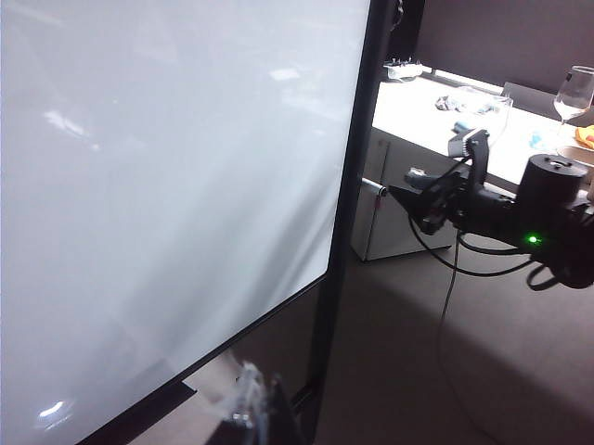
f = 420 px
Q1. depth of the white cabinet located at (x=394, y=227)
(A) 186cm
(B) 130cm
A1. (A)

Q2. depth of the lit table located at (x=436, y=93)
(A) 463cm
(B) 93cm
(C) 159cm
(D) 272cm
A2. (C)

Q3. depth of the point at (x=406, y=326)
(A) 85cm
(B) 24cm
(C) 160cm
(D) 45cm
A3. (C)

Q4. depth of the point at (x=77, y=342)
(A) 18cm
(B) 63cm
(C) 27cm
(D) 42cm
A4. (D)

Q5. depth of the point at (x=8, y=53)
(A) 50cm
(B) 28cm
(C) 157cm
(D) 89cm
A5. (B)

Q6. depth of the point at (x=196, y=364)
(A) 40cm
(B) 58cm
(C) 20cm
(D) 28cm
A6. (B)

